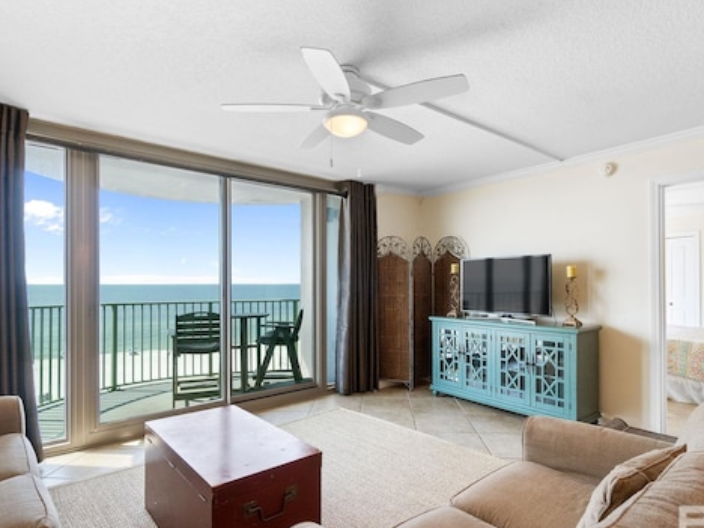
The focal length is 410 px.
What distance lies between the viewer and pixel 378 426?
340 cm

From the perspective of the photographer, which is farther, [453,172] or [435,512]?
[453,172]

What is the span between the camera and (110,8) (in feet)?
5.70

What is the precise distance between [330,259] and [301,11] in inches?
120

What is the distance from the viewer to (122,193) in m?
3.61

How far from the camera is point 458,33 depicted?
192 centimetres

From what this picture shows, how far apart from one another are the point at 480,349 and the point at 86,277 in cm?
345

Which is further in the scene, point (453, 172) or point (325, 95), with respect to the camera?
point (453, 172)

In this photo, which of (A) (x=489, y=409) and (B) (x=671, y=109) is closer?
(B) (x=671, y=109)

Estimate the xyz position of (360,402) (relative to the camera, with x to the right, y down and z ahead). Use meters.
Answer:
(0.08, 1.42, 4.11)

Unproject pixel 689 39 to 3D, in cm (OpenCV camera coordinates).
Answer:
(156, -103, 198)

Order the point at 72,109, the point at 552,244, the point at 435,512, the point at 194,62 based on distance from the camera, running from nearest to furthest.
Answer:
1. the point at 435,512
2. the point at 194,62
3. the point at 72,109
4. the point at 552,244

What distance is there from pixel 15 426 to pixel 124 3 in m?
2.10

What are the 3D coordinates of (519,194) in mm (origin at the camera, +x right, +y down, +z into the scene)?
(1705, -693, 4244)

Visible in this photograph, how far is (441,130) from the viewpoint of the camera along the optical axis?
313 cm

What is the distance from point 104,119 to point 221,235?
4.21ft

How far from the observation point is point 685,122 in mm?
2984

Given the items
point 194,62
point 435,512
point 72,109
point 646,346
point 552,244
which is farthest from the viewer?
point 552,244

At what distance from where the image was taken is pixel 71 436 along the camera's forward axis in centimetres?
293

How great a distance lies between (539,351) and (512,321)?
0.43 m

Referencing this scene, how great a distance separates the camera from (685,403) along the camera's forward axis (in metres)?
3.97

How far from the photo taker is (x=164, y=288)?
4025 millimetres

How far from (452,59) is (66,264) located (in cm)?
291
